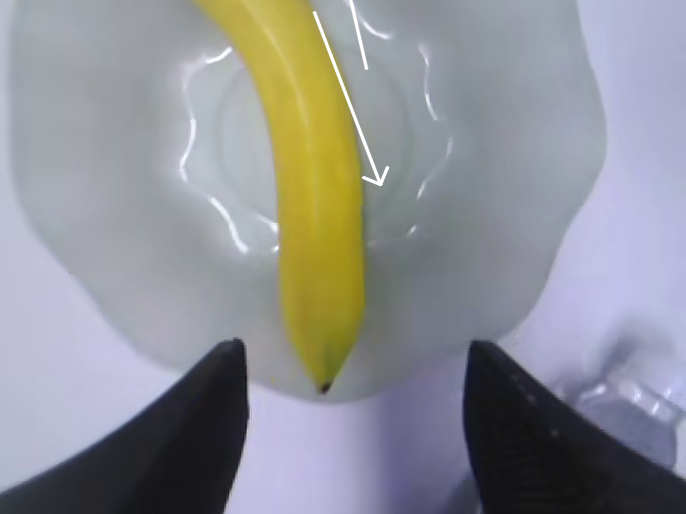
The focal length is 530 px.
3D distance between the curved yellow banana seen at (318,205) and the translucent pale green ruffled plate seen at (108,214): 3.4 inches
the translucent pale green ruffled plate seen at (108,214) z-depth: 8.4 inches
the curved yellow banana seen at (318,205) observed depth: 8.1 inches
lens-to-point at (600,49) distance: 9.4 inches
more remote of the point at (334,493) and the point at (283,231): the point at (334,493)
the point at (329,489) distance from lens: 10.3 inches
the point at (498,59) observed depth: 9.1 inches
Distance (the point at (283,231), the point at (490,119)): 4.2 inches
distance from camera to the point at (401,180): 9.6 inches
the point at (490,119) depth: 9.3 inches
